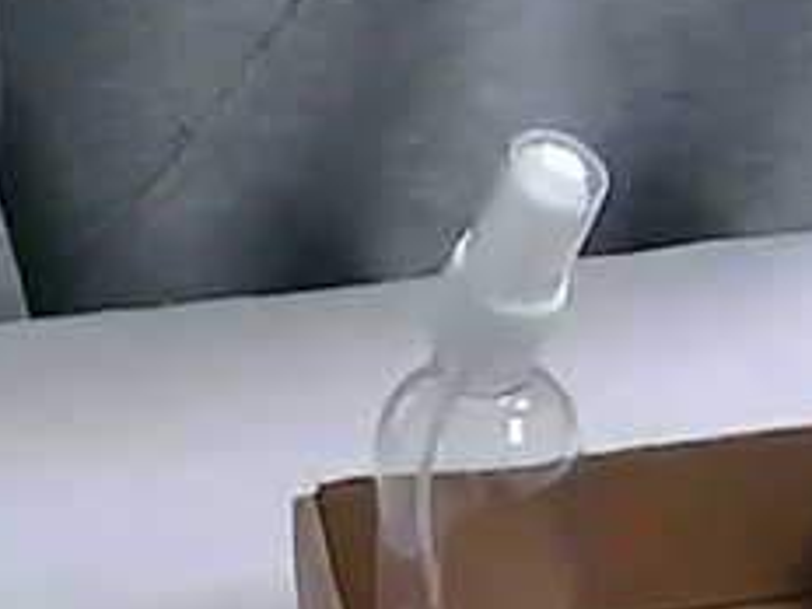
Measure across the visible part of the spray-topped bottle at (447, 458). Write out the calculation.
Physical span ≈ 4.5 cm
Opposite edges: (375, 453), (573, 469)
Span in the image = sqrt((573 - 375)^2 + (469 - 453)^2) = 199 px
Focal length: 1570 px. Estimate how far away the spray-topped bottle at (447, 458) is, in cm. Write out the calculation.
Distance = focal length * physical span / span in the image = 1570 * 4.5 / 199 = 35.5 cm
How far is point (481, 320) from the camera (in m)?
0.315
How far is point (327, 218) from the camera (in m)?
0.577
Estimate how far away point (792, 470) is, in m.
0.423
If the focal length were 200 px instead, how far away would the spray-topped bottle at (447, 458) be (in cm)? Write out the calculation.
Distance = focal length * physical span / span in the image = 200 * 4.5 / 199 = 4.5 cm
